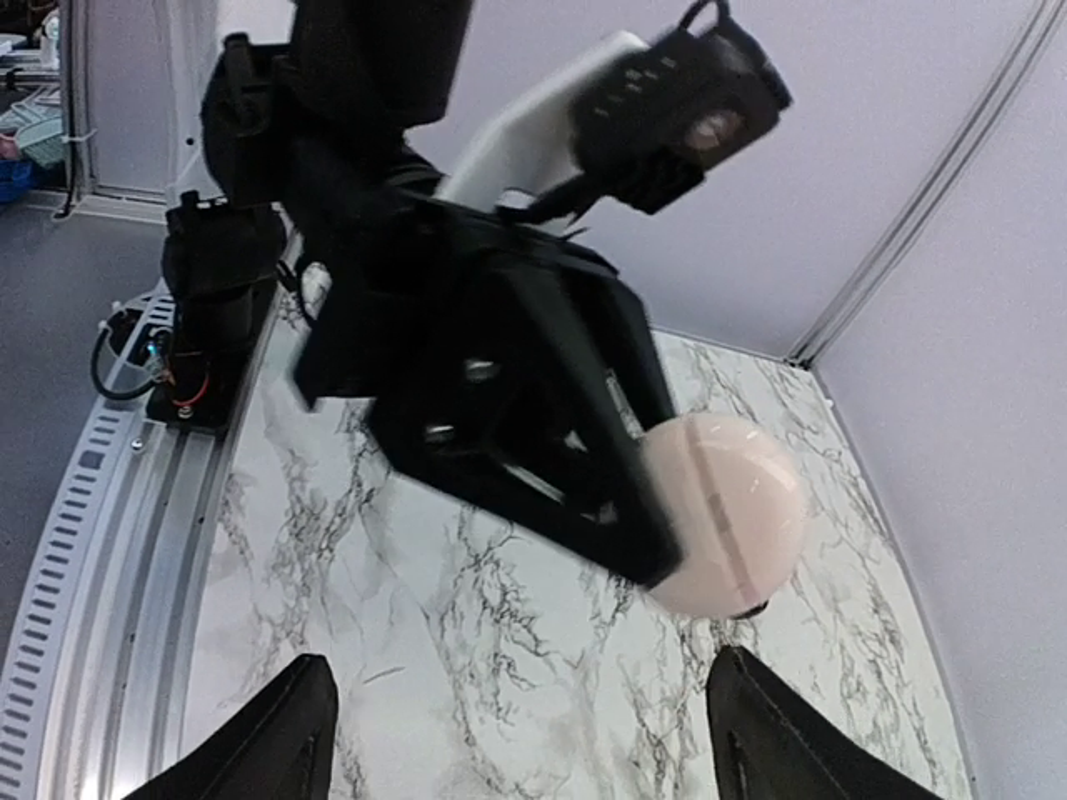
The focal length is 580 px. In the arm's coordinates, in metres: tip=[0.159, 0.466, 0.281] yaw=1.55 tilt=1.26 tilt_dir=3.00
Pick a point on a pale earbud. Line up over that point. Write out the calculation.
Pale earbud: at (724, 475)
Spot straight below the gripper: (365, 793)
Offset right in the image ≈ 0.036 m
Offset up in the image ≈ 0.039 m
Image right, in the arm's axes = (cos(yaw), sin(yaw)) = (cos(1.55), sin(1.55)) = (0.021, 1.000)
Image up, in the arm's axes = (-sin(yaw), cos(yaw)) = (-1.000, 0.021)
Move = offset right × image right + offset up × image up = 0.036 × (0.021, 1.000) + 0.039 × (-1.000, 0.021) = (-0.038, 0.037) m
New position = tip + move = (0.159, 0.466) + (-0.038, 0.037) = (0.121, 0.503) m
Length of the move = √((-0.038)² + 0.037²) = 0.053 m
Lined up to begin with (within 0.02 m)? 0.053 ≥ 0.02, so no
